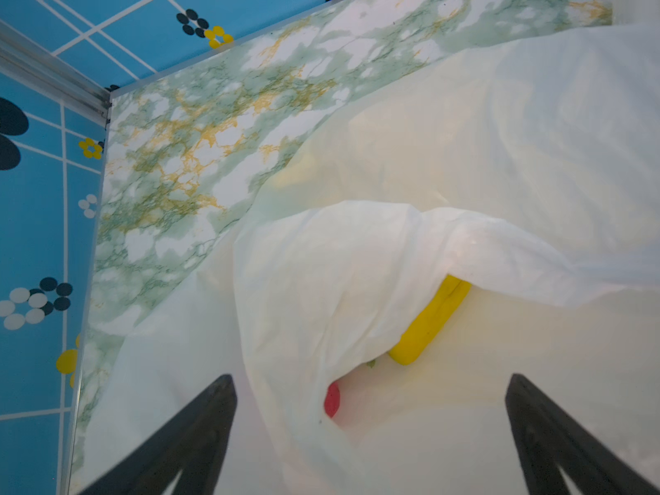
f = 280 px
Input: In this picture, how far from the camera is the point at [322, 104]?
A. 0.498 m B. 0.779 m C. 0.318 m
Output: C.
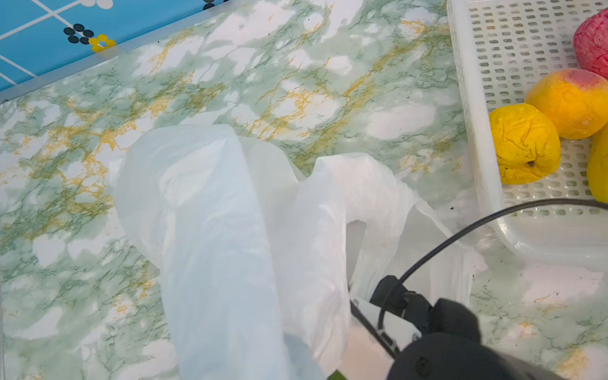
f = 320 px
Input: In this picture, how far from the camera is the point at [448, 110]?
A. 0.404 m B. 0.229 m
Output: A.
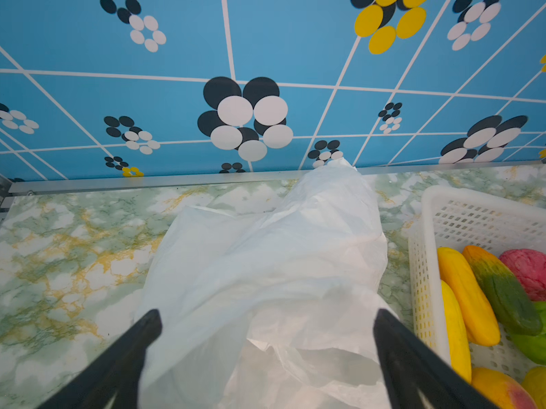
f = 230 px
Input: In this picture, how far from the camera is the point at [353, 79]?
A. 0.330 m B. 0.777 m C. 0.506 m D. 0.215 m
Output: A.
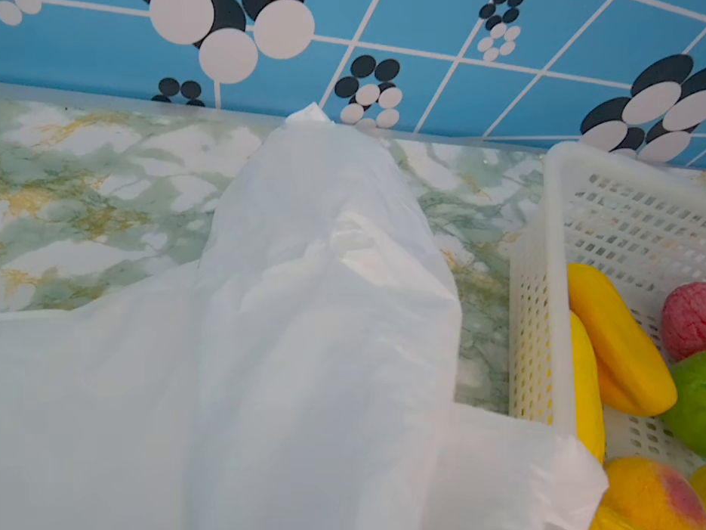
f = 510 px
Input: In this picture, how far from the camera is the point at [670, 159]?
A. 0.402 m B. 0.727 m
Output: B.
